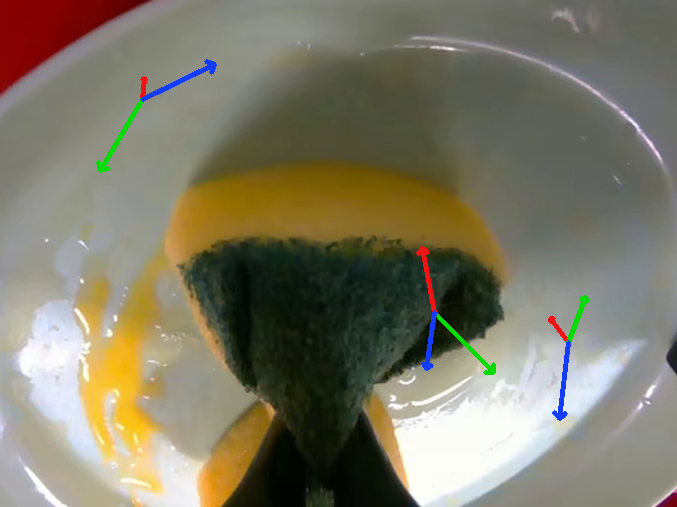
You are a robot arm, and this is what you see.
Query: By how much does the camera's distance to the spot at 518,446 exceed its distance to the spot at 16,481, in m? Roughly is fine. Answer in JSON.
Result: {"value_m": 0.03}
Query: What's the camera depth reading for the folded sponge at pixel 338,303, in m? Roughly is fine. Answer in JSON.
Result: {"value_m": 0.07}
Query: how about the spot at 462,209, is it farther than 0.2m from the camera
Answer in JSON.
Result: {"value": false}
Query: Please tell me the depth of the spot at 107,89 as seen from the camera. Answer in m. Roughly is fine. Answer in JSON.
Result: {"value_m": 0.07}
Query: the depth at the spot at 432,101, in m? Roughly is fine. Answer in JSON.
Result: {"value_m": 0.08}
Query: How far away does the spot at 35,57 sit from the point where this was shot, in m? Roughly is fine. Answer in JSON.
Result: {"value_m": 0.07}
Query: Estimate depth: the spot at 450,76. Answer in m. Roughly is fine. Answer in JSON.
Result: {"value_m": 0.08}
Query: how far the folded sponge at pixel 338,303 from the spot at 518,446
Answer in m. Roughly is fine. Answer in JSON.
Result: {"value_m": 0.10}
